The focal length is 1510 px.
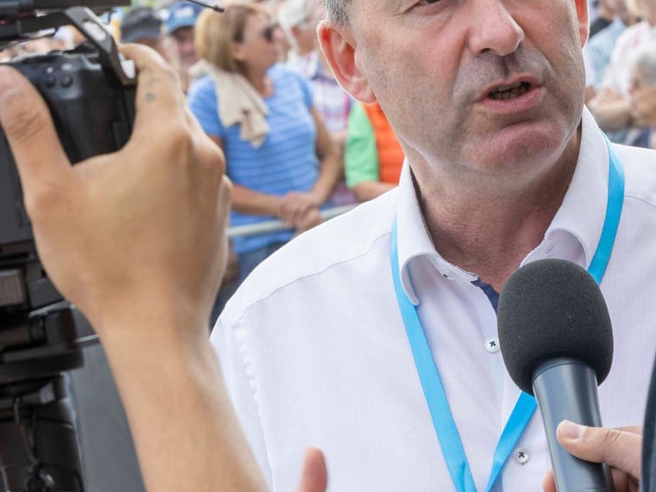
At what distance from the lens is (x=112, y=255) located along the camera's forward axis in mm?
1318

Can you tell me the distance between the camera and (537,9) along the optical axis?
260 cm

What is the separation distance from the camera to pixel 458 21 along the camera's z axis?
261 cm

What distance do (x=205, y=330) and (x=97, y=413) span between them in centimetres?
304

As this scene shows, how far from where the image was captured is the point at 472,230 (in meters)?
2.62

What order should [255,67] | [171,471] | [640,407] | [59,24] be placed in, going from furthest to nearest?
[255,67]
[640,407]
[59,24]
[171,471]

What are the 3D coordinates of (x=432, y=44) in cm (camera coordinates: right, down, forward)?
(18, -35, 262)

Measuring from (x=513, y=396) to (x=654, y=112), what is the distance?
430 centimetres

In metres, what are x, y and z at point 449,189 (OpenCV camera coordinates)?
(0.21, -0.10, 2.62)

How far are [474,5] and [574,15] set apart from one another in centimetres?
19

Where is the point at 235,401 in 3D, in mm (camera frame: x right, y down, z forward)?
(-158, 266, 2594)

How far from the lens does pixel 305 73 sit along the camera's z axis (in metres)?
12.2

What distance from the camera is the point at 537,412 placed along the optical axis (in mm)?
2256

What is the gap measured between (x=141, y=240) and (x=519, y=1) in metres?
1.45

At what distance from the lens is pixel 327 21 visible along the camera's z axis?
9.54 ft

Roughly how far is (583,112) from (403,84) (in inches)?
12.5

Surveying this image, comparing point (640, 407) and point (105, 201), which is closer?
point (105, 201)

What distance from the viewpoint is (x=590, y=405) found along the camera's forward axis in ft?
5.60

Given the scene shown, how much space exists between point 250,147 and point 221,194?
777 centimetres

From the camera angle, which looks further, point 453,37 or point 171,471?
point 453,37

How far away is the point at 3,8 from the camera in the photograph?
1.52m

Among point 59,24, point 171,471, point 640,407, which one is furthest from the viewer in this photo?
point 640,407

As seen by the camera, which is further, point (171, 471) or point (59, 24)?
point (59, 24)
